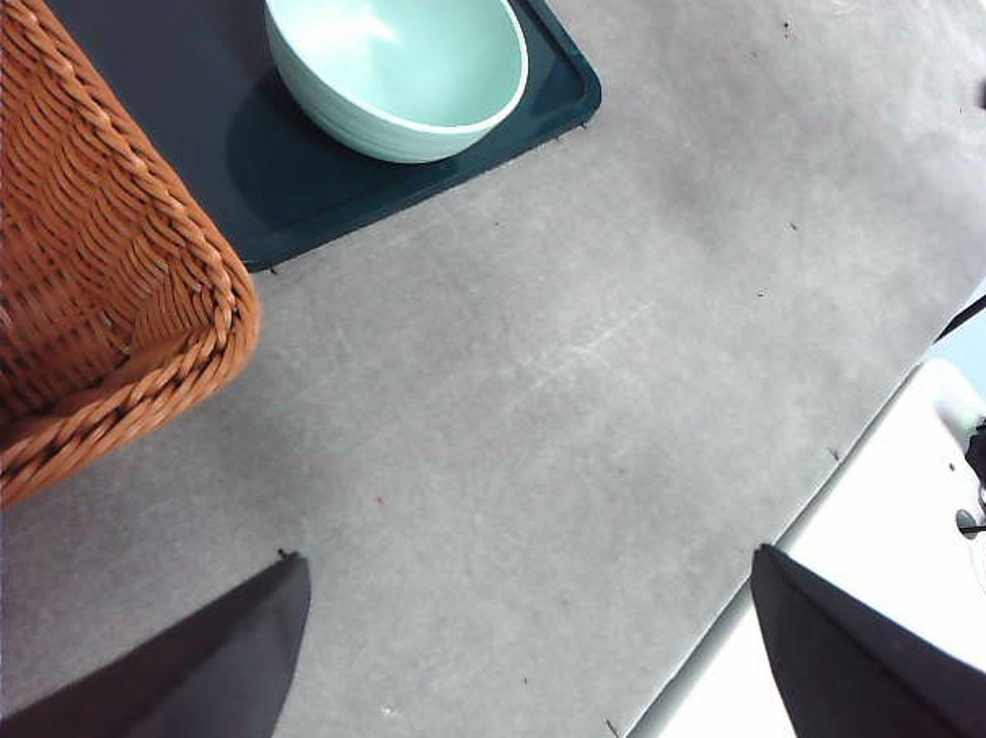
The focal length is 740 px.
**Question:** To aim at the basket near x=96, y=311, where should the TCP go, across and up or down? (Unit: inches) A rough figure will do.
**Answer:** left by 6 inches and up by 0 inches

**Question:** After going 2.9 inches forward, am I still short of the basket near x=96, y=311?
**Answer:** yep

